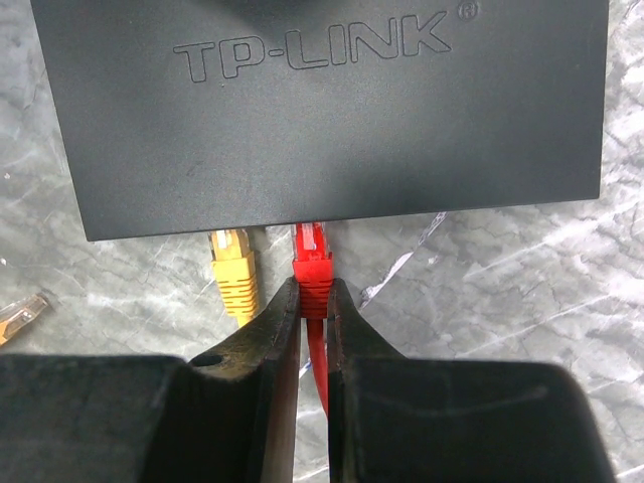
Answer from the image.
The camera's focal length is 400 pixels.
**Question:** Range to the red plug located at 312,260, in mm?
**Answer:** Approximately 136 millimetres.

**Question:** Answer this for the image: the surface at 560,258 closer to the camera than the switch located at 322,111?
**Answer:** No.

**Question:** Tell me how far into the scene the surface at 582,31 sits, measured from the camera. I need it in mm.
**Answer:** Approximately 106 millimetres.

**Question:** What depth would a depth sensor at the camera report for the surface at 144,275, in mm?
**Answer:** Approximately 157 millimetres.

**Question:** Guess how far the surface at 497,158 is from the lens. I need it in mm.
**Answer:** Approximately 114 millimetres.

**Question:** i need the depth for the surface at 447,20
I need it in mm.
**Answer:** Approximately 107 millimetres.

